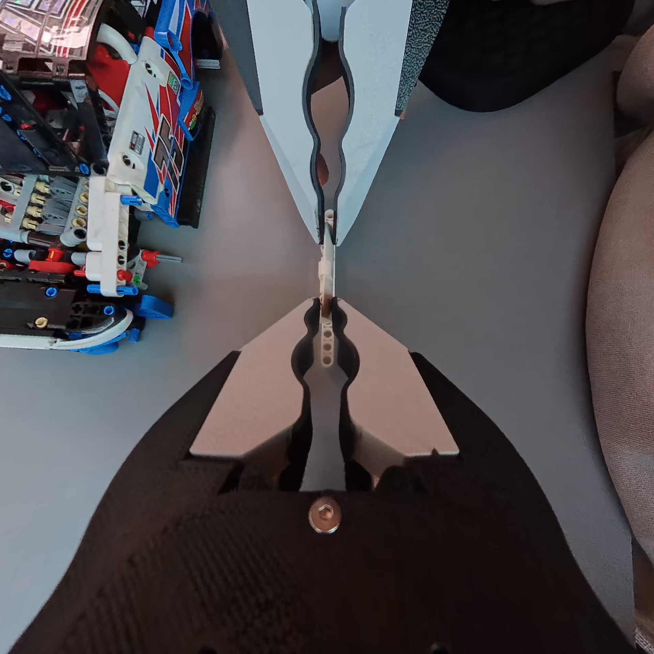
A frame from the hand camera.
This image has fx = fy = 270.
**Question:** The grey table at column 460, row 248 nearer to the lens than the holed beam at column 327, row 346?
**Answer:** No.

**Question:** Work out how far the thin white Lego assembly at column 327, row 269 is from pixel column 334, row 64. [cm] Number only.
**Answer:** 11.6

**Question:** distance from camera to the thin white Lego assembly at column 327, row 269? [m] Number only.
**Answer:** 0.152

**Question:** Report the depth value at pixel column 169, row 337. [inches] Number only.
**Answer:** 6.7

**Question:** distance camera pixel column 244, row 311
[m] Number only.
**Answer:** 0.175

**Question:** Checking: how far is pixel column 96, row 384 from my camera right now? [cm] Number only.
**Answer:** 16.4

